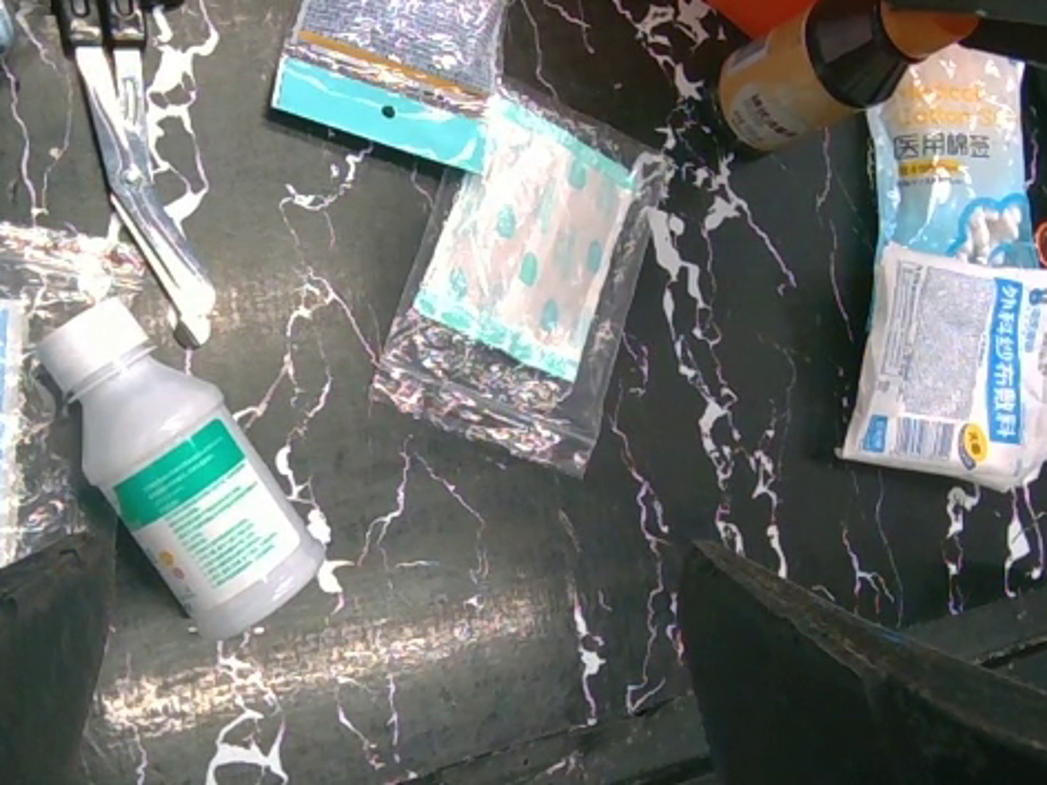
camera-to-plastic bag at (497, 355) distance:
13.8 inches
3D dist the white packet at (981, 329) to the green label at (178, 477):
13.5 inches
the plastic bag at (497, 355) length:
5.2 inches
